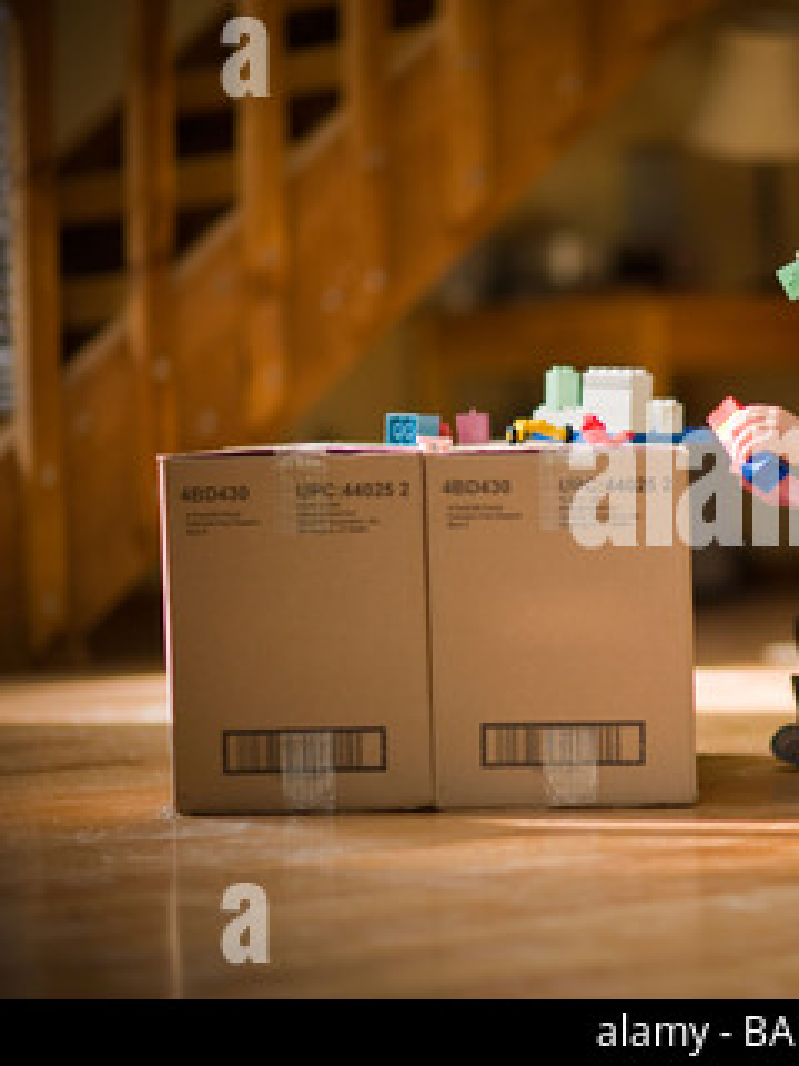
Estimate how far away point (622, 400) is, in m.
5.241
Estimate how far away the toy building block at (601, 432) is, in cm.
520.9
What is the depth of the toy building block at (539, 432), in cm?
522.8
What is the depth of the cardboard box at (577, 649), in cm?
516.4
